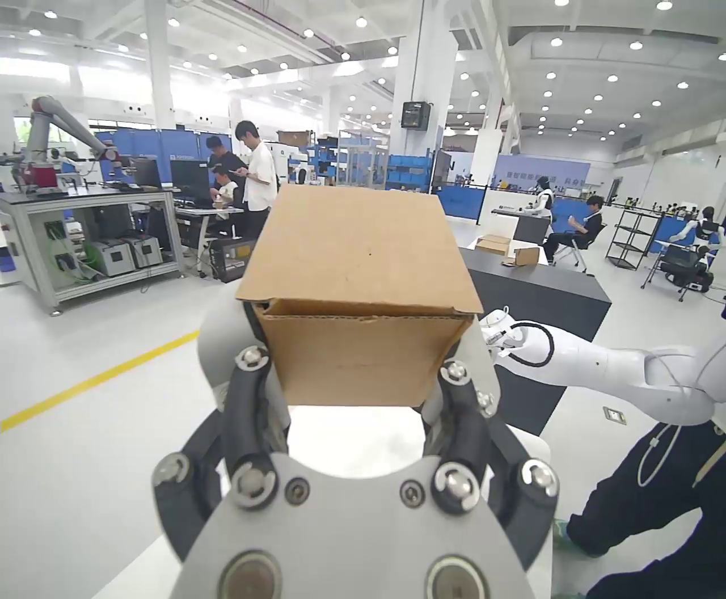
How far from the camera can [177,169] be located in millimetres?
2693

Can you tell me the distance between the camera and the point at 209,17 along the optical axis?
218.08 inches

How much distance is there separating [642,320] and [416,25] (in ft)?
24.676

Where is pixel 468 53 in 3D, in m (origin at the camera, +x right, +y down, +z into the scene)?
(2.826, -6.149, 6.274)

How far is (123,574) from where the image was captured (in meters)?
0.366

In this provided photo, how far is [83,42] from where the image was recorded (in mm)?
4665

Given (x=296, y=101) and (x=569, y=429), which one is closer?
(x=569, y=429)

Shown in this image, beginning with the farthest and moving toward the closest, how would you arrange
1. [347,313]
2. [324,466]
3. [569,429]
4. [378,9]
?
1. [378,9]
2. [569,429]
3. [324,466]
4. [347,313]

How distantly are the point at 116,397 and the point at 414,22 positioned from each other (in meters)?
8.747

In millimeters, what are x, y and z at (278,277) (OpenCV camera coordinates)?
(-25, -8, 89)

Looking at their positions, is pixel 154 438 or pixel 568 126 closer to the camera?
pixel 154 438

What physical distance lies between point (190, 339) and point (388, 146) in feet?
21.515

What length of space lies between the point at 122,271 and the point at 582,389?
3.905 m

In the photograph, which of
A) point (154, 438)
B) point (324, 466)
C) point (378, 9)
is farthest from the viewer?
point (378, 9)

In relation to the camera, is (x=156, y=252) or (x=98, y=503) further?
(x=156, y=252)

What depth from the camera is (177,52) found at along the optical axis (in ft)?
20.212

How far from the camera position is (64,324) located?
78.30 inches

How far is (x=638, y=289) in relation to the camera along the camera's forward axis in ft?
12.767

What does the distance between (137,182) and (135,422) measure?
273.9cm

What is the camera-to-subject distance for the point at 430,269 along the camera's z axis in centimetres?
10.0

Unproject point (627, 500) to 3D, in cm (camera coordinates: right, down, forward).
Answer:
(80.0, 58.1, 70.1)

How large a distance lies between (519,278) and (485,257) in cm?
27.5

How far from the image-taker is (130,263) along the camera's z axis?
245.4 cm
